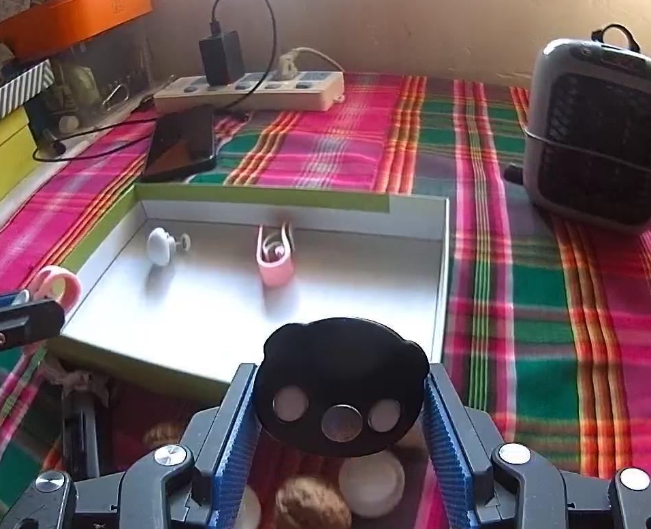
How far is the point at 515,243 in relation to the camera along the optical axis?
268 mm

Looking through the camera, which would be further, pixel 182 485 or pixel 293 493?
pixel 293 493

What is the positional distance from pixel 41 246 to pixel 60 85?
13.79 inches

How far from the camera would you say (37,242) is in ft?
1.098

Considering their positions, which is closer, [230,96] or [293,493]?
[293,493]

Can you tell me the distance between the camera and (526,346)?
0.208m

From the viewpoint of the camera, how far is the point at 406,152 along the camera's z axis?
367 millimetres

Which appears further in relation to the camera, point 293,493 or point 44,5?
point 44,5

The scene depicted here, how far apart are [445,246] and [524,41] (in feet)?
1.435

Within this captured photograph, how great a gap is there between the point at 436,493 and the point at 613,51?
10.86 inches

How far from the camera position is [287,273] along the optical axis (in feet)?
0.845

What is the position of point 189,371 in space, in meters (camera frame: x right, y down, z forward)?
(-0.060, 0.047, 0.175)

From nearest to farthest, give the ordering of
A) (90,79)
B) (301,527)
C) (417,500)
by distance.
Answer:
(301,527) < (417,500) < (90,79)

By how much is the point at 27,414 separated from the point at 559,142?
0.389 m

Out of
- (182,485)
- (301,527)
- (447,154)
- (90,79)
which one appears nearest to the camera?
(182,485)

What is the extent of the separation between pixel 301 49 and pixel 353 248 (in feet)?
1.146

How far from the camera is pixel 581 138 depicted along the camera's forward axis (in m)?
0.234

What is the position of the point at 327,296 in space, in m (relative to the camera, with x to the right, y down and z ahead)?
(0.001, 0.019, 0.249)

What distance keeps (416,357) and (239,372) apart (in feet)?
0.157

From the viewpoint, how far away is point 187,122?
453 mm

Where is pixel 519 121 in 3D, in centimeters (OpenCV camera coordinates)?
(21.3, -15.9, 41.1)

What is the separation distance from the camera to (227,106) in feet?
1.589

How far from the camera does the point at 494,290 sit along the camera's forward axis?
0.790ft
